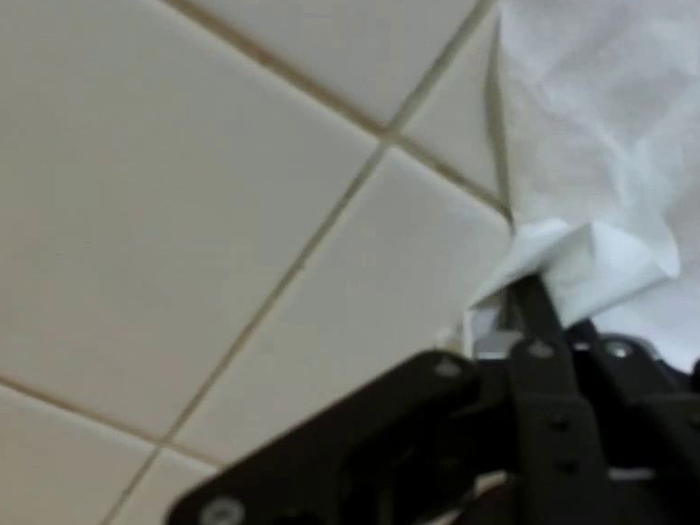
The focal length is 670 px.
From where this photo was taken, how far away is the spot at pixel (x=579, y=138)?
144 mm
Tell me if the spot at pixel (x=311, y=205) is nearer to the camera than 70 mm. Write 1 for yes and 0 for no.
0
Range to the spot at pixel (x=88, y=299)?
171 mm
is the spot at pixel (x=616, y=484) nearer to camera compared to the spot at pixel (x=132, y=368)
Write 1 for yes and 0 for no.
1
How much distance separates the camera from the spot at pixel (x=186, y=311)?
172 mm
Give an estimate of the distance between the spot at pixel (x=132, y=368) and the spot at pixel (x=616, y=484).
132 mm
